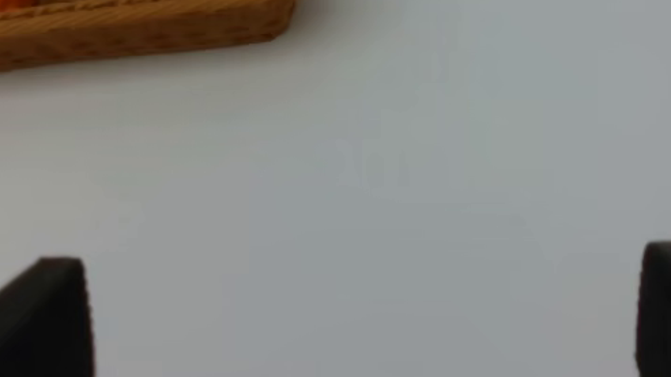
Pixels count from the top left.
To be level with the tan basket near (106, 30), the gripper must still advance 39.3 centimetres.
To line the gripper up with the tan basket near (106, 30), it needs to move 13.5 centimetres left.
